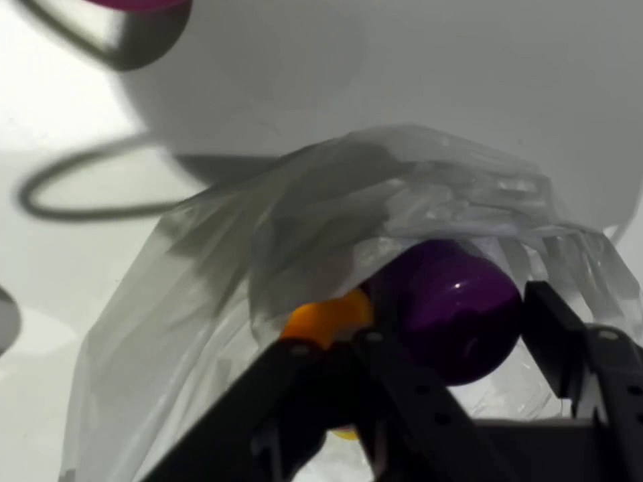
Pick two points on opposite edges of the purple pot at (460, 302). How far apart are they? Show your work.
True size ≈ 5.0 cm
Edge pixels: (398, 256), (503, 359)
Size in the image = √((503 - 398)² + (359 - 256)²) = 147 px
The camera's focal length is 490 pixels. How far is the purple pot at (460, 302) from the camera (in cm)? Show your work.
Depth = focal length × true size / size in the image = 490 × 5.0 / 147 = 16.7 cm
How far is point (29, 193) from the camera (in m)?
0.17
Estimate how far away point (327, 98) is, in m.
0.18
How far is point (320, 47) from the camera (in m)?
0.18
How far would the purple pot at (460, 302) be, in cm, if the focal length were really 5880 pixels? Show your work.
Depth = focal length × true size / size in the image = 5880 × 5.0 / 147 = 200.0 cm
